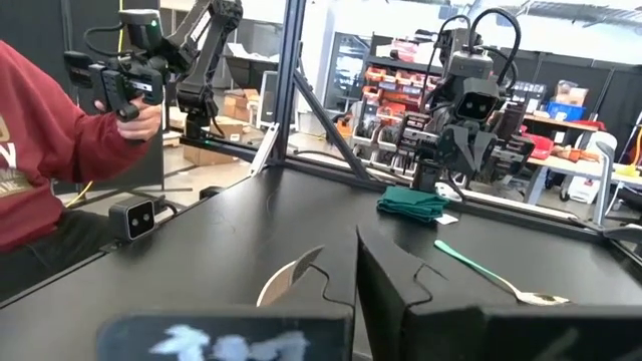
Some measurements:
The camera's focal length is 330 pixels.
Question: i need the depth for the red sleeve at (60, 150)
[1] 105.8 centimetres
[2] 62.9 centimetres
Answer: 2

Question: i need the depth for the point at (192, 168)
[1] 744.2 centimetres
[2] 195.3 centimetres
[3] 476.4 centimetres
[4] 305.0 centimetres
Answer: 4

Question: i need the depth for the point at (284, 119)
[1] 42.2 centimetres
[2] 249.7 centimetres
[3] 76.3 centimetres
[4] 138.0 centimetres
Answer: 3

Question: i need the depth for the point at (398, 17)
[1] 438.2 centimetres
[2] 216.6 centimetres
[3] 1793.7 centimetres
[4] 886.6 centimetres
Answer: 1

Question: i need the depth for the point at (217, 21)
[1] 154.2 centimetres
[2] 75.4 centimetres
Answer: 2

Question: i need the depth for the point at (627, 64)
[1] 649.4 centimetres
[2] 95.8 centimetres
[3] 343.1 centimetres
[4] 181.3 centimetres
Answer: 3

